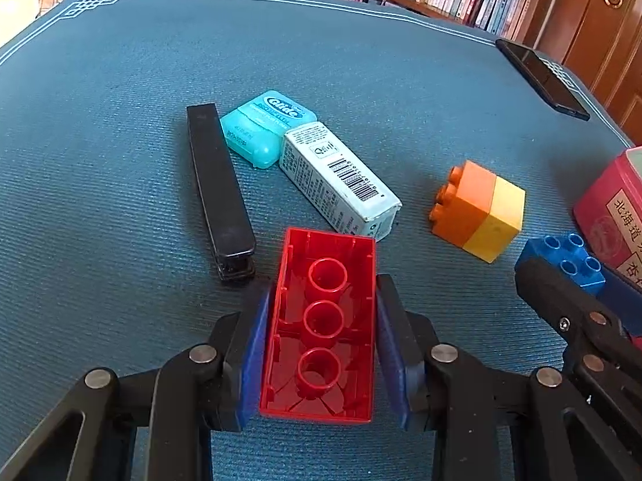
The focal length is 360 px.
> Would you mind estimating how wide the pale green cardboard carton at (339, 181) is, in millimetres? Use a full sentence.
The span of the pale green cardboard carton at (339, 181) from edge to edge is 32 mm.
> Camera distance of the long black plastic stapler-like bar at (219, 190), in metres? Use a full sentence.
Looking through the camera, the long black plastic stapler-like bar at (219, 190) is about 0.141 m away.
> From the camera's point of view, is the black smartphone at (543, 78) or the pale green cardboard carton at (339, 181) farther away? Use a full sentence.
As for the pale green cardboard carton at (339, 181) and the black smartphone at (543, 78), the farther away is the black smartphone.
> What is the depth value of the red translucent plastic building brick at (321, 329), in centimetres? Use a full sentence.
Relative to the camera, the red translucent plastic building brick at (321, 329) sits at a depth of 10.6 cm.
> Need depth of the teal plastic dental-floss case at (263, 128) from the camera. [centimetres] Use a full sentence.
From where the picture was taken, the teal plastic dental-floss case at (263, 128) is about 18.5 cm away.
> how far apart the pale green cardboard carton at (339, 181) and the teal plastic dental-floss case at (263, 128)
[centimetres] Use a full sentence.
distance from the pale green cardboard carton at (339, 181) to the teal plastic dental-floss case at (263, 128) is roughly 5.5 cm
